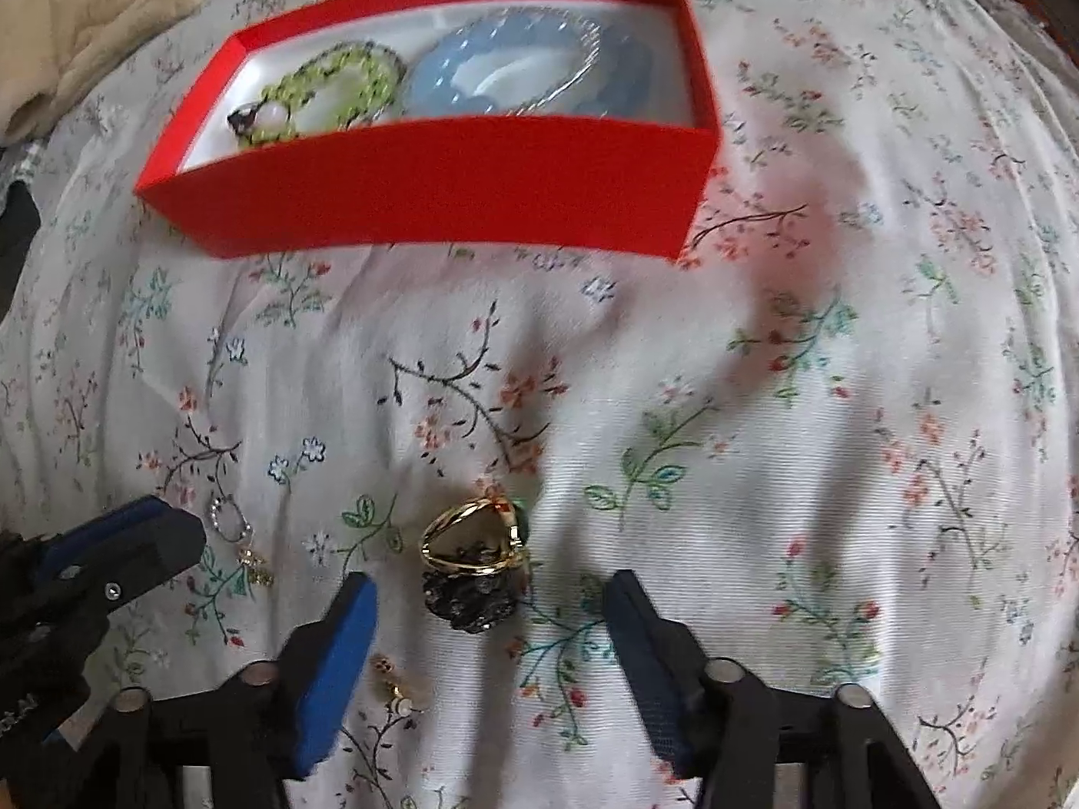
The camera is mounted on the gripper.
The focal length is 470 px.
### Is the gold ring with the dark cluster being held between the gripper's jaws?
No, the ring is lying on the fabric and the jaws are open without touching it.

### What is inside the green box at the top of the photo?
The box is red, not green, and it holds beaded jewellery that looks like bracelets.

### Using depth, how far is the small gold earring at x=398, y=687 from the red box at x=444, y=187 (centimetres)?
14.5 centimeters

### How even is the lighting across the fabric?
The lighting is uneven, with some bright patches and soft shadows across the fabric.

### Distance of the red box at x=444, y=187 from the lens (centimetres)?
11.4 centimeters

